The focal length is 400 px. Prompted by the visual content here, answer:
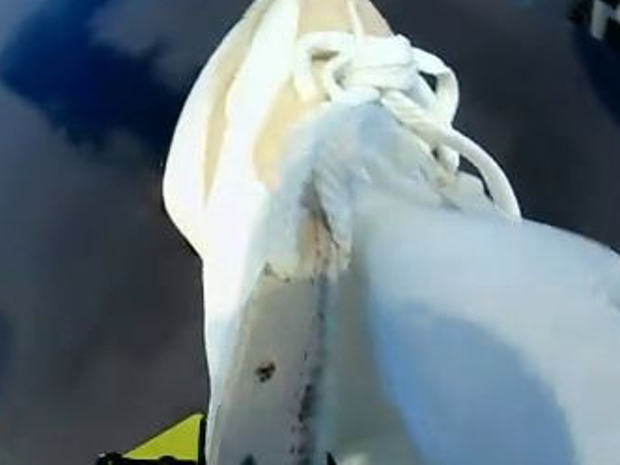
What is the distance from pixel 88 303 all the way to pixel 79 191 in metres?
0.10

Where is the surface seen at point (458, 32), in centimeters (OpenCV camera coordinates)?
(12.0, -15.0, 25.9)

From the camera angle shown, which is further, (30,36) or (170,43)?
(30,36)

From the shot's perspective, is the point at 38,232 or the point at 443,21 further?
the point at 38,232

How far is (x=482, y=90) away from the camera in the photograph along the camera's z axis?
248 mm

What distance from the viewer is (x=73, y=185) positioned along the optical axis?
31.3 centimetres

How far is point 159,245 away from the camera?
0.921 ft

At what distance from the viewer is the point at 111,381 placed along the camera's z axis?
10.68 inches

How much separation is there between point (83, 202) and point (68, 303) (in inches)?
3.62

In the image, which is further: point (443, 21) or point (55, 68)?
point (55, 68)

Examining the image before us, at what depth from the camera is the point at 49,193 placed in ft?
1.05

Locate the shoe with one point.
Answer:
(374, 277)

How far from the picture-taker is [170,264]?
0.28 m

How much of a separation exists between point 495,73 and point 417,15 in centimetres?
7.4

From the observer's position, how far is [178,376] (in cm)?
26.0

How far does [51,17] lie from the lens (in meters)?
0.38

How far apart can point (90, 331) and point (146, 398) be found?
77 millimetres

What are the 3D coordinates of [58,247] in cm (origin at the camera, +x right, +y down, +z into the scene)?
(-22.5, 1.1, 30.5)
